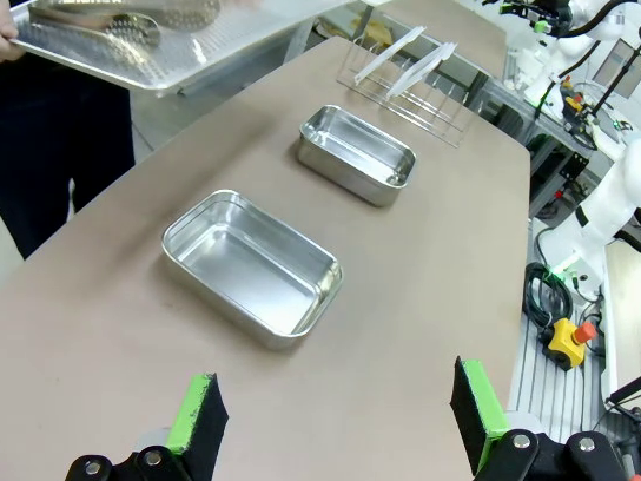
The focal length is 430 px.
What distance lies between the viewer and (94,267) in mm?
438

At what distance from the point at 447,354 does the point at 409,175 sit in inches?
11.50

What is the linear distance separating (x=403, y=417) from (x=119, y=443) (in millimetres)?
304

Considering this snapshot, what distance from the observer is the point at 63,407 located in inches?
13.18

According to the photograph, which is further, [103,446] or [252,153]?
[252,153]

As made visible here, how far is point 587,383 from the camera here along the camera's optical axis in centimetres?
76.4

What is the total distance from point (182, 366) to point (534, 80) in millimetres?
1878

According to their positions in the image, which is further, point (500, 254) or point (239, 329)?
point (500, 254)

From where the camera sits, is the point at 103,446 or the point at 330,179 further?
the point at 330,179

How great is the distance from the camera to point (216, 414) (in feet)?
0.421

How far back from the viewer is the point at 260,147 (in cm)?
66.1

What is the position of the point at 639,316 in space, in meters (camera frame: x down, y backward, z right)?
(0.195, -0.899, 0.841)

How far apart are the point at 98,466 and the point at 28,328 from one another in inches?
14.72

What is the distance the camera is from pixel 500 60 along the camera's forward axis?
1.572 metres

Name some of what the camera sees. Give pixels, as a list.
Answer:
- tray (91, 52)

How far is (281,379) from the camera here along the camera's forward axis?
435mm

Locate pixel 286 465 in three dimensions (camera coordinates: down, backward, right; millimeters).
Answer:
(219, -378, -34)

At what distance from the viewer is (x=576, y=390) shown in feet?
2.434
